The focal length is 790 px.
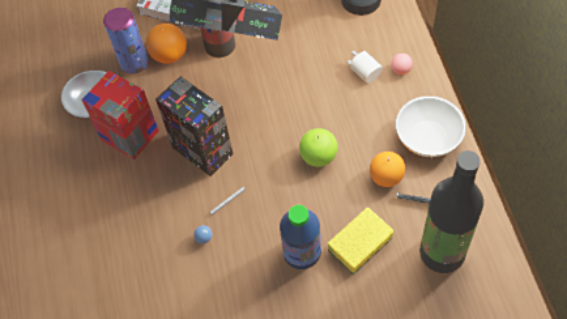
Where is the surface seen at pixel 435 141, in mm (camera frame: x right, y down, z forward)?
(270, -31, 1383)

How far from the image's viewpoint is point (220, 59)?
1507 mm

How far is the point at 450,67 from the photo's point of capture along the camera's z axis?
2350mm

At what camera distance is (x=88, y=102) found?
1313 mm

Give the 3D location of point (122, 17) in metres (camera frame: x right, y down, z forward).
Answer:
(-0.281, -0.248, 1.396)

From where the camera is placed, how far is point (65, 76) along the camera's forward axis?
1.507 metres

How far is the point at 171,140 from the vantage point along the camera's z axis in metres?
1.383

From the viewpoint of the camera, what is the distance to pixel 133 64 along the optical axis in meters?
1.473

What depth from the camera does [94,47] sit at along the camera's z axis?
153.8cm

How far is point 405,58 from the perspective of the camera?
143.5 cm

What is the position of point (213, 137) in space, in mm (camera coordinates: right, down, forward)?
(-114, -36, 1305)

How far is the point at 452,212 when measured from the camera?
3.590 ft
